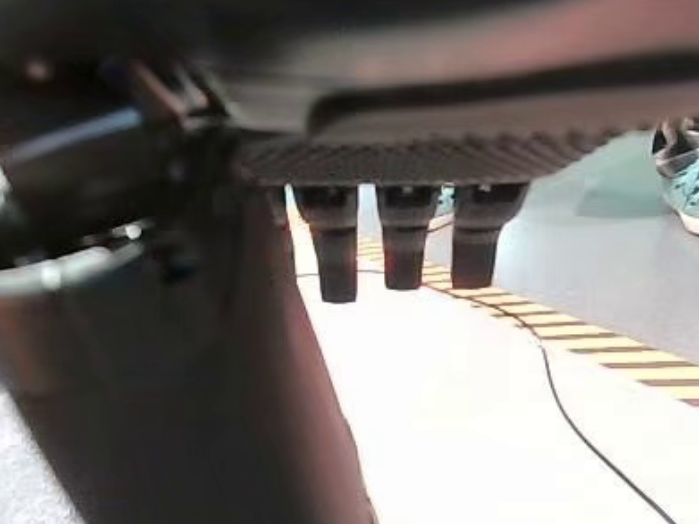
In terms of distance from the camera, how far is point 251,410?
5.9 centimetres

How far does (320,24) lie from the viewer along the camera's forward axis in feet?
0.157

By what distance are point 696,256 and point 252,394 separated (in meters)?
1.041

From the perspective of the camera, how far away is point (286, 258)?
0.065 metres

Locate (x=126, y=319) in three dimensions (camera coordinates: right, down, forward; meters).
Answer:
(-0.022, 0.006, 0.052)

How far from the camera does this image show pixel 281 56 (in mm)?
50

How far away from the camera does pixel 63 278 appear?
0.164ft

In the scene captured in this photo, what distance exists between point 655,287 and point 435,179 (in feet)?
2.974

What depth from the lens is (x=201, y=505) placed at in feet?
0.189

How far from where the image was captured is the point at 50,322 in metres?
0.050

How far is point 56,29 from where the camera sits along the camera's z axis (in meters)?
0.049

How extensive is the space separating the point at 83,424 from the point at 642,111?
63 millimetres

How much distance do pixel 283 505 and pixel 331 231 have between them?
7.9 cm

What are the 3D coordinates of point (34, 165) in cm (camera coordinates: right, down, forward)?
(-3.0, -0.9, 5.3)

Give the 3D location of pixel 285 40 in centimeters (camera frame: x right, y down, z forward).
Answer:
(-0.5, -1.8, 4.9)

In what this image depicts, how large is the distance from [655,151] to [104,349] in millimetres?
1214

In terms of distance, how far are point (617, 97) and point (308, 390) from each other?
4.5 centimetres

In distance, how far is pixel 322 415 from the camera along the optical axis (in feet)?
0.223
